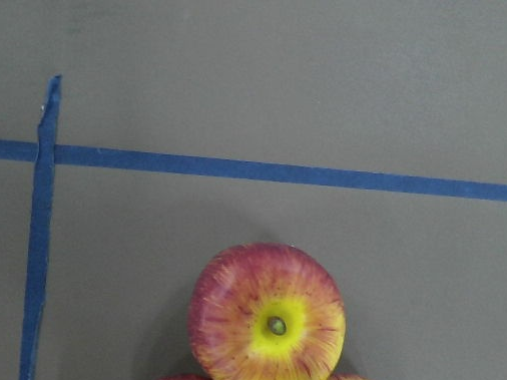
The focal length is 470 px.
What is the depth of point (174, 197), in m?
0.24
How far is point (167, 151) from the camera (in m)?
0.24
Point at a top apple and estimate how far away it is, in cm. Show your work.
Location: (267, 325)
Endpoints: (188, 323), (345, 323)
Apparent size = 345 - 188 = 157 px
True size ~ 6.4 cm
Depth = focal length * true size / apparent size = 470 * 6.4 / 157 = 19.2 cm
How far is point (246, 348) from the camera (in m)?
0.18
